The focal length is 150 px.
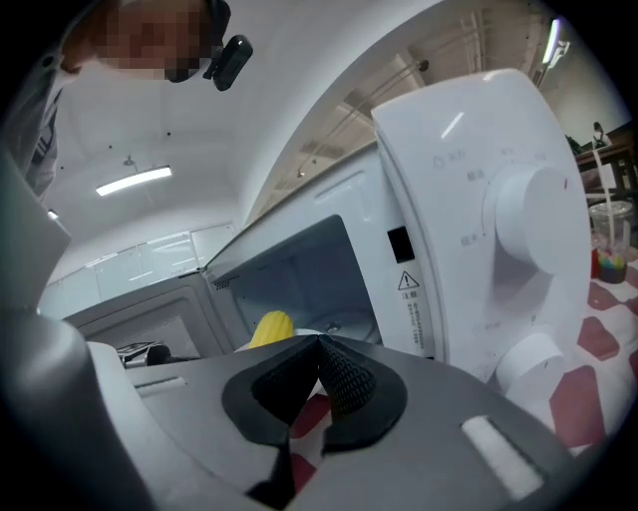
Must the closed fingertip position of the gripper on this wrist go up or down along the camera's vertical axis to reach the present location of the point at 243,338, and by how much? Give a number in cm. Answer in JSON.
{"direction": "down", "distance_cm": 11.2}

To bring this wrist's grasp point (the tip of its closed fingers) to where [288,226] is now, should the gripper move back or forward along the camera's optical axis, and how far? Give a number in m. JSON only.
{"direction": "forward", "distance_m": 0.027}

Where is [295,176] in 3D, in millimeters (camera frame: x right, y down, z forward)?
(-617, -2038, 3497)

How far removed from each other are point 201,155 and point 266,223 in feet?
11.296

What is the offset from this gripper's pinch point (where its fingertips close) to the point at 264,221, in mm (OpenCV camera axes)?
(-49, -90, 39)

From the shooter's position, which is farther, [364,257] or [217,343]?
[217,343]

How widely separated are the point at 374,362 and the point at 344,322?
231 millimetres

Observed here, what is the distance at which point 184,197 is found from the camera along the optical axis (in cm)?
236.6

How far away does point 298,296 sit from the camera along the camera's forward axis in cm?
44.5

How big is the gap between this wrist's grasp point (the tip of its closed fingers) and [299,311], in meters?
0.339

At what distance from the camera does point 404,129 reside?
0.176ft

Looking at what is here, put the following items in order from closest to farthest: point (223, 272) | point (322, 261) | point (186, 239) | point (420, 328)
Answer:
point (420, 328), point (223, 272), point (322, 261), point (186, 239)

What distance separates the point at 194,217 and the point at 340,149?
3.833 meters

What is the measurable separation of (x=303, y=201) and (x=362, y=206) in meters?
0.050

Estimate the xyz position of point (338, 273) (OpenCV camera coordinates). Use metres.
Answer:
(0.048, 0.044, 0.392)

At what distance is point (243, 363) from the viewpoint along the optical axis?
0.063 m

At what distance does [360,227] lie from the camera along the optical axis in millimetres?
98

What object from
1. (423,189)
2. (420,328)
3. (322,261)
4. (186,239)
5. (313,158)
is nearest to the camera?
(423,189)

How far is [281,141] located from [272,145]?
0.654 feet

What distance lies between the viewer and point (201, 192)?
2572 mm

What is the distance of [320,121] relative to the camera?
3.743 feet

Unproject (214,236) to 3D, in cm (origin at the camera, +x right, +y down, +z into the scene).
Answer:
(-212.3, -42.8, 267.0)

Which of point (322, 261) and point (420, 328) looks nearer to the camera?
point (420, 328)

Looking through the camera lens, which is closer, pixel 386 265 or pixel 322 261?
pixel 386 265

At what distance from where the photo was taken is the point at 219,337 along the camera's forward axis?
0.775 feet

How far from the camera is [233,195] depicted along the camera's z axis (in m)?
2.964

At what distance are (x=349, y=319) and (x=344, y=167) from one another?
0.895 ft
